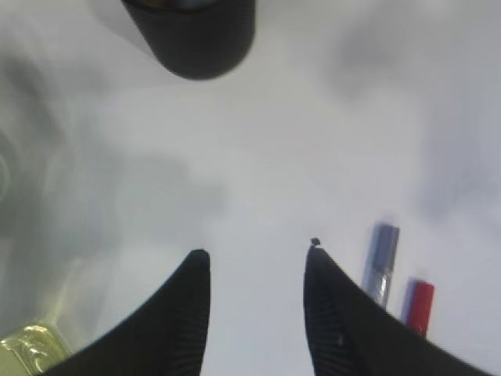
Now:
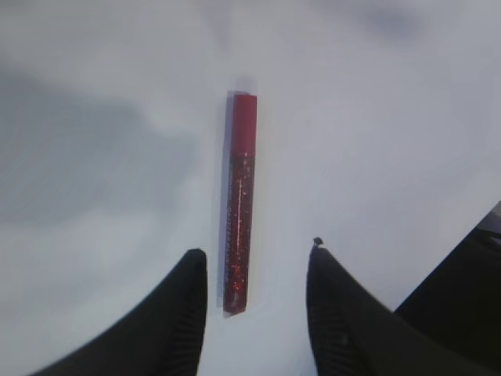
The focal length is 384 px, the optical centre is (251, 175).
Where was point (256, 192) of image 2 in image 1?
hidden
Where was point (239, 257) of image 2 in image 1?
out of view
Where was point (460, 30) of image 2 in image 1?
out of view
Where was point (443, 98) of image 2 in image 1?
out of view
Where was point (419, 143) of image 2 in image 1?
out of view
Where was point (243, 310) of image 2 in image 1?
out of view
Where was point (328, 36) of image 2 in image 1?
[486, 244]
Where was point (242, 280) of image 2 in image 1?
out of view
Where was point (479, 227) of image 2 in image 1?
out of view
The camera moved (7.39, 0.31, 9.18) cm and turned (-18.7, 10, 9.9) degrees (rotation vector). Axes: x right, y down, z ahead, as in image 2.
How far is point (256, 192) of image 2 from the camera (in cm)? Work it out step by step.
Same point in image 1: hidden, so can't triangulate
Depth by eye ≈ 22.1 cm
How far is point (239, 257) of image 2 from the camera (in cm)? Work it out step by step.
Same point in image 1: out of view, so can't triangulate
Depth by eye ≈ 21.9 cm
